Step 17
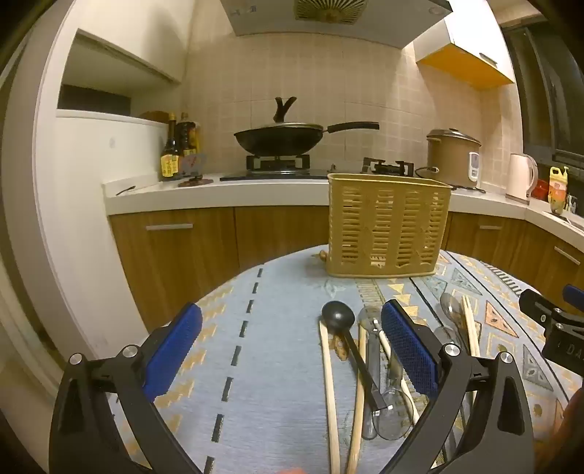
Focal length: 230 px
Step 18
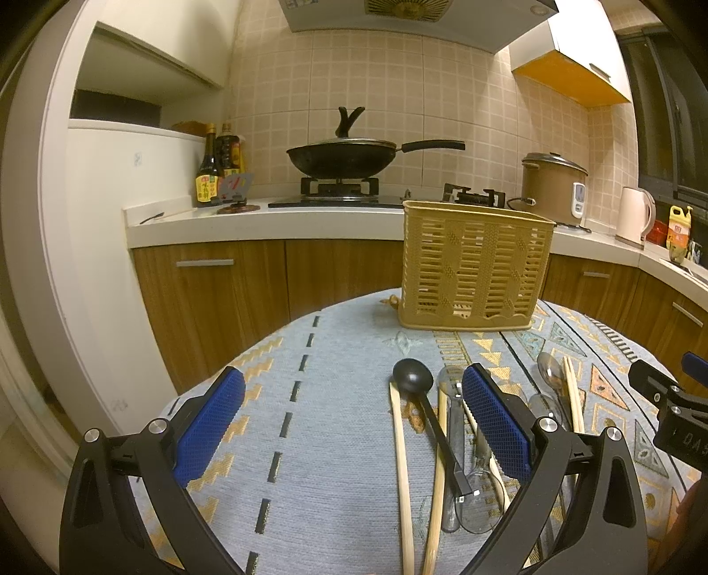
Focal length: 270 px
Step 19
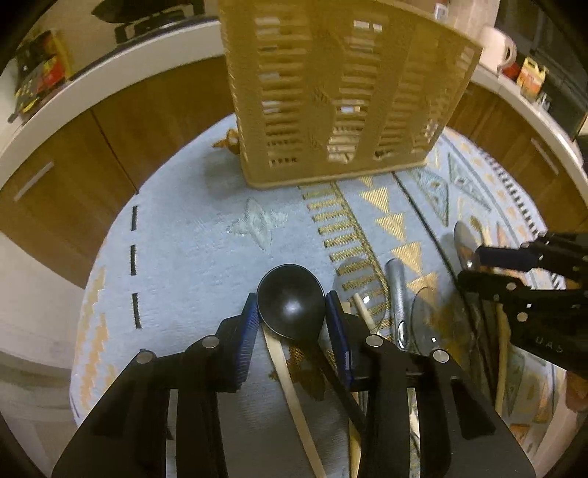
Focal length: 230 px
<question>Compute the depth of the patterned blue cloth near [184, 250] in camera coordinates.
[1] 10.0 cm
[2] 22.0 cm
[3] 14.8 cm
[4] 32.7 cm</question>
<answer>3</answer>
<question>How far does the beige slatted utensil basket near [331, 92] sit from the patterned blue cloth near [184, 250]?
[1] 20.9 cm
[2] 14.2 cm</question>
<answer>2</answer>
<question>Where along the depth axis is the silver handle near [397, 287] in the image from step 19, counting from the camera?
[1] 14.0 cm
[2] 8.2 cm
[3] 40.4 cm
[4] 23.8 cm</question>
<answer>1</answer>
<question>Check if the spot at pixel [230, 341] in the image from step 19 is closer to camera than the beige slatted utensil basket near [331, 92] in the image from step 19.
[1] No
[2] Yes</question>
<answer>2</answer>
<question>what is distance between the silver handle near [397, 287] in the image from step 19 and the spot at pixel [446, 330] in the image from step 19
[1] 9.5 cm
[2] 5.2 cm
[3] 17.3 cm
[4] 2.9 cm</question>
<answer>2</answer>
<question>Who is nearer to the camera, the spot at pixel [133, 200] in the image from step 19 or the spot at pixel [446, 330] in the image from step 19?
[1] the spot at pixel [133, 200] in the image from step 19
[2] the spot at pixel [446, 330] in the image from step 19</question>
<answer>2</answer>
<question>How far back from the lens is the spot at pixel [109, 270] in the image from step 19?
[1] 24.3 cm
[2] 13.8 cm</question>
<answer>2</answer>
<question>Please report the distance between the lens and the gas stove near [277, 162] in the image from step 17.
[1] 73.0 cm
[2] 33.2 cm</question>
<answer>1</answer>
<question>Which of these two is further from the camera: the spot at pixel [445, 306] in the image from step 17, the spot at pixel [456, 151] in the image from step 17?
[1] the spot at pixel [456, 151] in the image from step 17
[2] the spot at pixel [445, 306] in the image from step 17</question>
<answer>1</answer>
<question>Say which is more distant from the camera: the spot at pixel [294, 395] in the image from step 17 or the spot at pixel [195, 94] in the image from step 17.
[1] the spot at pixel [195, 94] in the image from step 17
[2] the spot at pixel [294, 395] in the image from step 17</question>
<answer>1</answer>
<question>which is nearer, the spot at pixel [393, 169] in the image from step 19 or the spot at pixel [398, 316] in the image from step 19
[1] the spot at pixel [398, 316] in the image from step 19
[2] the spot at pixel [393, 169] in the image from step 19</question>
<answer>1</answer>
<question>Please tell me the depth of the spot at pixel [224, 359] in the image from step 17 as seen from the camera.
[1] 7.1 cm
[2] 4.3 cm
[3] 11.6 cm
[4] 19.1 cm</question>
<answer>4</answer>
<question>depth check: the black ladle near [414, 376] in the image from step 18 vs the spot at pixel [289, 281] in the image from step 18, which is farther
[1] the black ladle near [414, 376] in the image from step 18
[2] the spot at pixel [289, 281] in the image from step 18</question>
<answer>2</answer>
